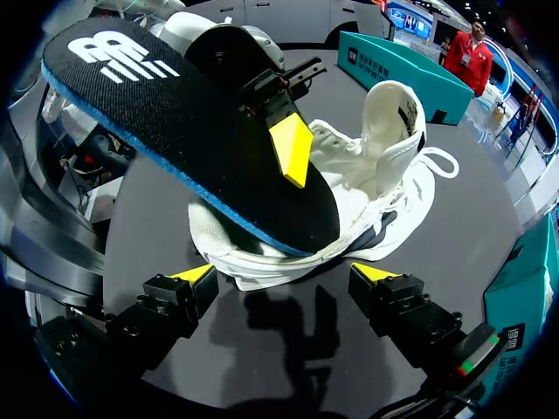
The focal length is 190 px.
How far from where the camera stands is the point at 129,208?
0.812 feet

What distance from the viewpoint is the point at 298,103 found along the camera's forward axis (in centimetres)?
36.0

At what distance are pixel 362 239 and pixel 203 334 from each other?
0.196m

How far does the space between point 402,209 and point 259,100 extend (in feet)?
0.553

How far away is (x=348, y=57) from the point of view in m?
0.419

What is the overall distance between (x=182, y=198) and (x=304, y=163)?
217mm

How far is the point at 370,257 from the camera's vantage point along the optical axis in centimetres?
18.4

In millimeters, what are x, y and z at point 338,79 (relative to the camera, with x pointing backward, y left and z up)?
(-433, -165, 353)

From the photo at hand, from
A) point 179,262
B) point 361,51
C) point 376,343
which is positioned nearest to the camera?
point 376,343

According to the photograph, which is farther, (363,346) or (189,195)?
(189,195)

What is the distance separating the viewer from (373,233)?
0.142 meters

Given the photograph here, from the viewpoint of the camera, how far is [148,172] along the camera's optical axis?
0.286 metres

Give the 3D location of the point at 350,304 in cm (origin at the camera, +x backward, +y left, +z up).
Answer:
(-17.0, -7.6, -11.2)

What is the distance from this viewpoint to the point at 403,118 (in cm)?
9.9

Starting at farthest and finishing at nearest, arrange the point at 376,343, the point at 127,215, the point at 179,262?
the point at 127,215, the point at 179,262, the point at 376,343

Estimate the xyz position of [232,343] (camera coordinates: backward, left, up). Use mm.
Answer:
(-153, 53, -154)

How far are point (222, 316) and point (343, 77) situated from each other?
63.0 cm

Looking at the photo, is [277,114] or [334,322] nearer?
[277,114]

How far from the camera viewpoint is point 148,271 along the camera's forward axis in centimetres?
19.4

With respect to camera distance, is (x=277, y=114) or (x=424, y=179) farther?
(x=424, y=179)

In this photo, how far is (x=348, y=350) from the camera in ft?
0.465

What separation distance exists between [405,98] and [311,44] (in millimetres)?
944

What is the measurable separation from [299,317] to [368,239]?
0.353 ft
